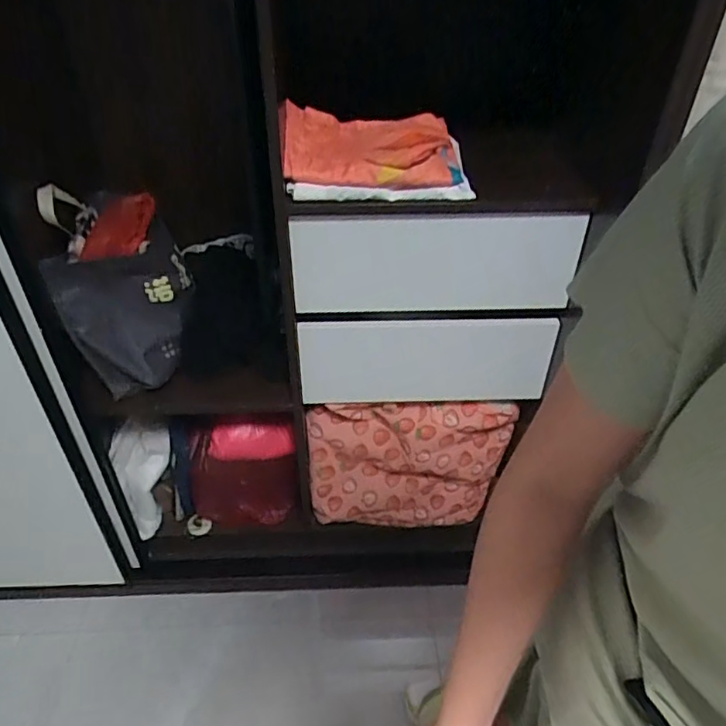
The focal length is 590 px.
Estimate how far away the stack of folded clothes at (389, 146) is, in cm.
92.8
